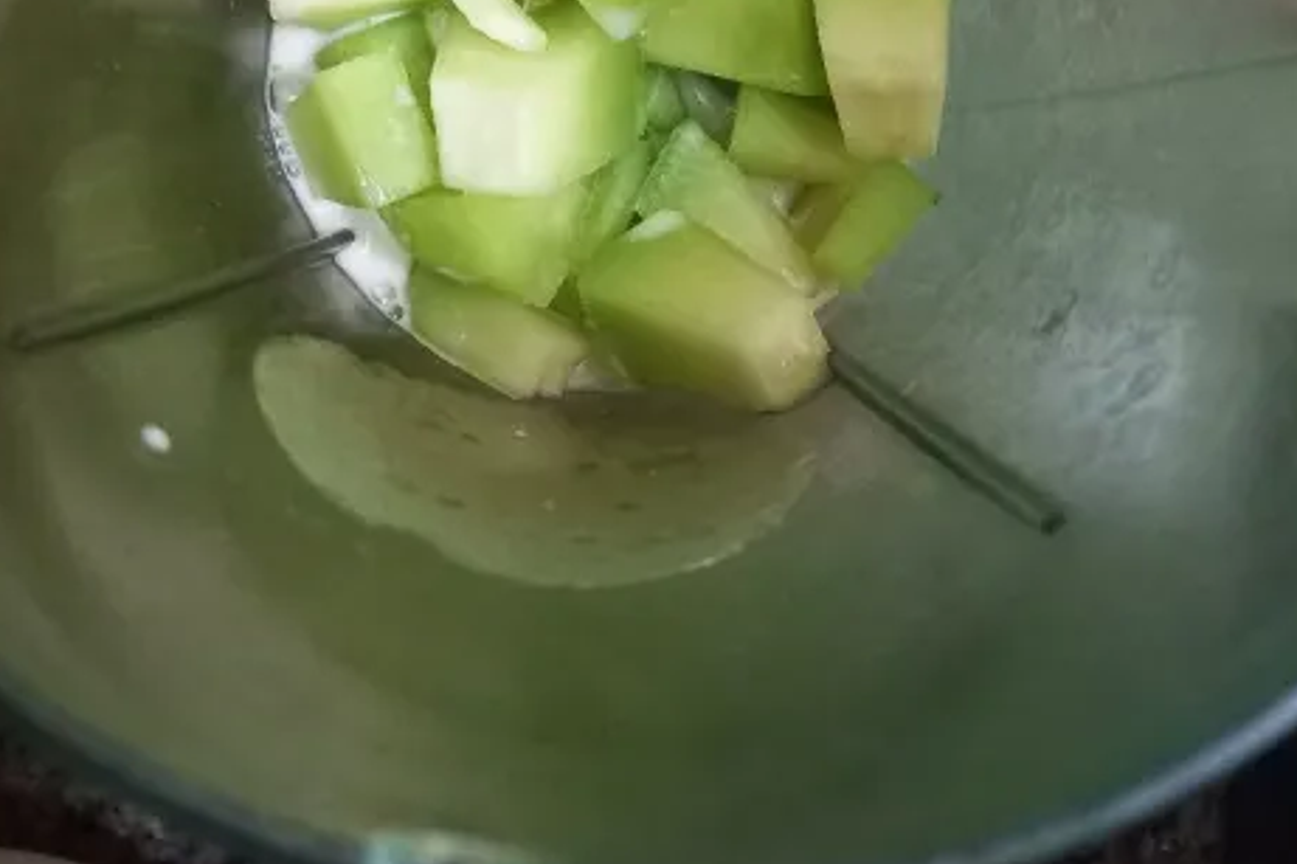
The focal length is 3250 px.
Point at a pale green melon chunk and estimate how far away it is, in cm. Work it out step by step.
Pixel: (701, 316)
Opposite edges: (589, 263), (822, 375)
Apparent size = √((822 − 589)² + (375 − 263)²) = 259 px
Real size ≈ 2.7 cm
Distance from the camera = focal length × real size / apparent size = 3250 × 2.7 / 259 = 33.9 cm
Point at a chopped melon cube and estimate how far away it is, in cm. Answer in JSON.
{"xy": [884, 21], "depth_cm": 34.4}
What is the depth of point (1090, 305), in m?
0.334
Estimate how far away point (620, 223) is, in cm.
35.4
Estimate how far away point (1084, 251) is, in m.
0.338
